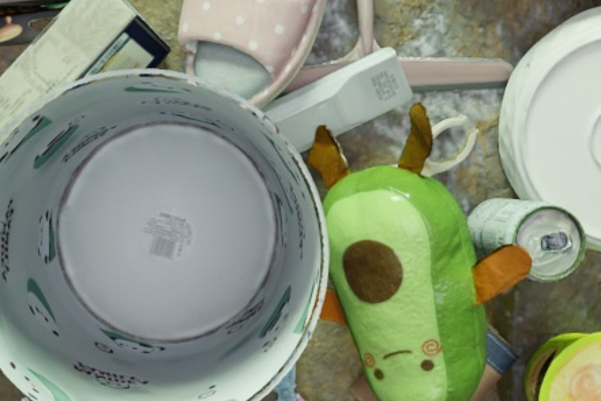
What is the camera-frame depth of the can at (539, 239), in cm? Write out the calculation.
Edge pixels: (468, 226), (584, 243)
Real size parallel to the image plane ~ 9.0 cm
Size in pixels = sqrt((584 - 468)**2 + (243 - 226)**2) = 117 px
Focal length ~ 1250 px
Depth = focal length * real size / size in pixels = 1250 * 9.0 / 117 = 96.2 cm
